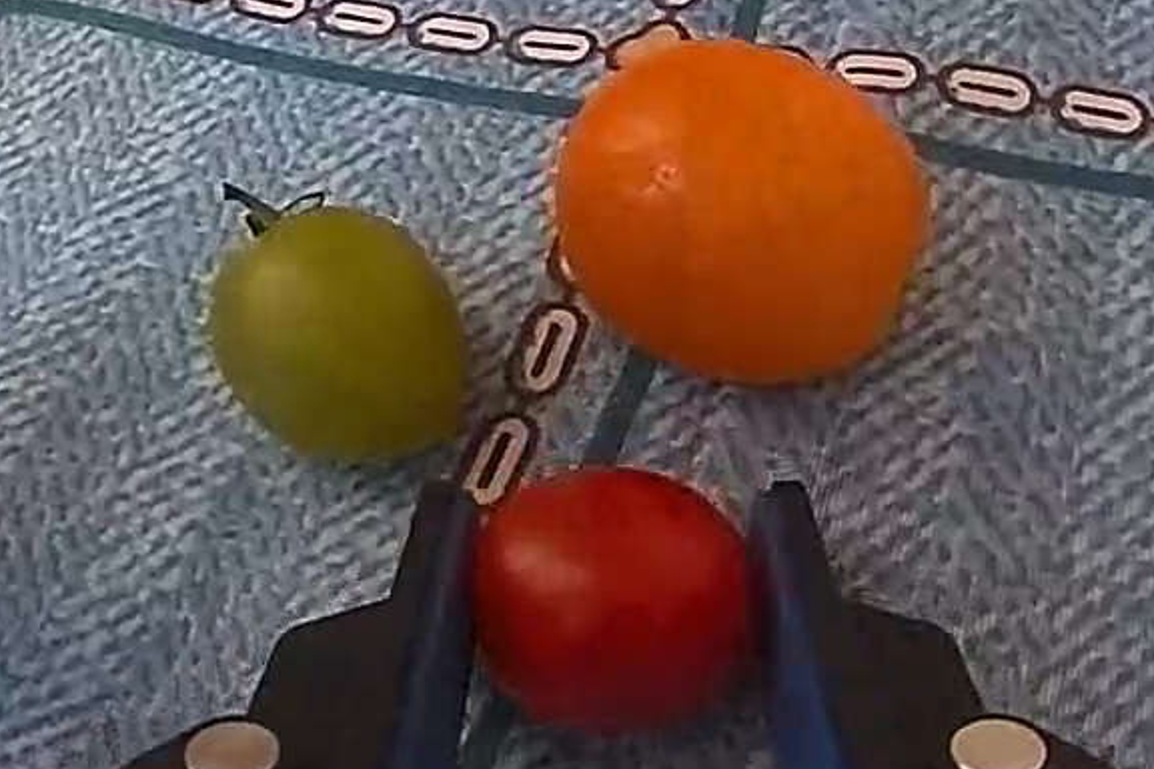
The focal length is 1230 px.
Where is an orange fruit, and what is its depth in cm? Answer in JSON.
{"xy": [734, 199], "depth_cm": 12.3}
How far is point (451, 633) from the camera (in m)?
0.101
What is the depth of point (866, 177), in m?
0.124
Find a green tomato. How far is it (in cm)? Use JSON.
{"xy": [333, 325], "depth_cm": 13.0}
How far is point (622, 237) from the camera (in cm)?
12.8
